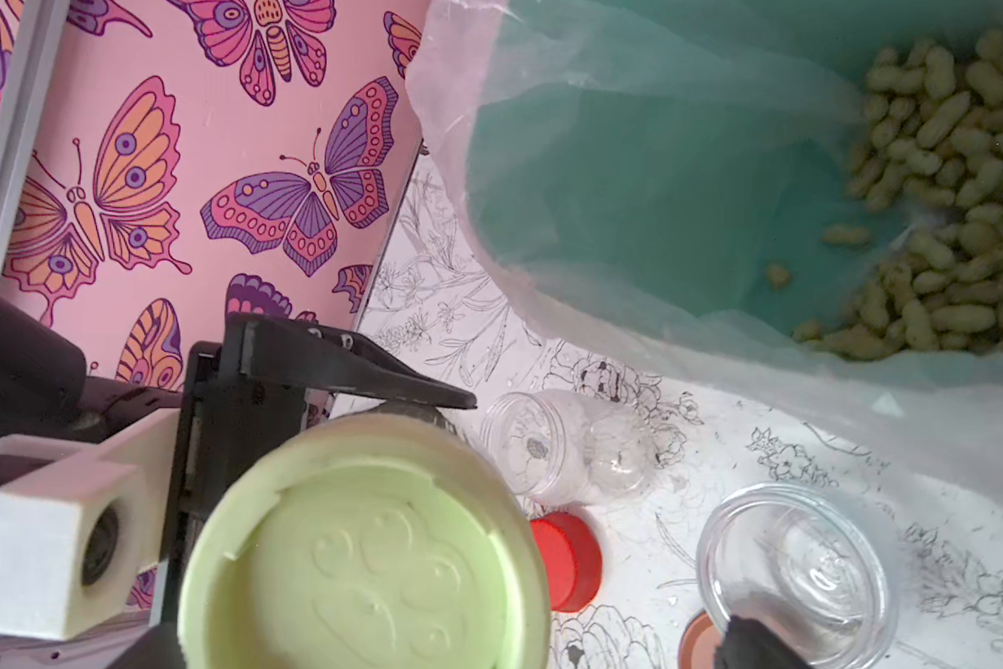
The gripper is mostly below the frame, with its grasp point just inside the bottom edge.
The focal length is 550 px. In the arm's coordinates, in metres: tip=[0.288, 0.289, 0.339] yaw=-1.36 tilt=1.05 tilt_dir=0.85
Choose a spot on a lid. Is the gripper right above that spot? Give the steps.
Lid: pixel (368, 620)
Spot straight below the gripper: (540, 640)
Gap right in the picture: about -0.030 m
Gap up in the picture: about 0.002 m
Picture right, in the arm's axes = (cos(yaw), sin(yaw)) = (cos(-1.36), sin(-1.36)) = (0.209, -0.978)
Picture up, in the arm's axes = (-sin(yaw), cos(yaw)) = (0.978, 0.209)
Move = gap right * picture right + gap up * picture up = -0.030 * (0.209, -0.978) + 0.002 * (0.978, 0.209) = (-0.004, 0.030) m
Goal = tip + move = (0.288, 0.289) + (-0.004, 0.030) = (0.284, 0.319) m
Distance to move = sqrt((-0.004)^2 + 0.030^2) = 0.030 m
Lined up (within 0.02 m)? 0.030 >= 0.02, so no
